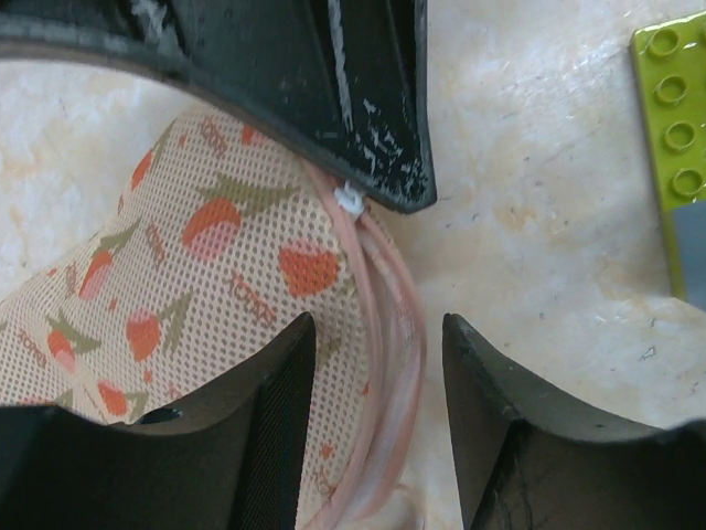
Input: What depth would a depth sensor at the camera report for the spot at x=687, y=116 (meters)?
Output: 0.155 m.
Input: Which lies at the greater depth: the spot at x=505, y=261 or the spot at x=375, y=70?
Output: The spot at x=505, y=261.
Input: What's the depth of the spot at x=669, y=198 in this frame (meters)?
Output: 0.158 m.
Input: hey which is further back, the spot at x=270, y=369 or the spot at x=552, y=200
Output: The spot at x=552, y=200.
Input: What's the depth of the spot at x=286, y=75 in this frame (meters)?
Output: 0.114 m.
Input: What's the as-the-crow-flies distance from the spot at x=505, y=261 to the spot at x=552, y=200 (meters)?
Output: 0.030 m.
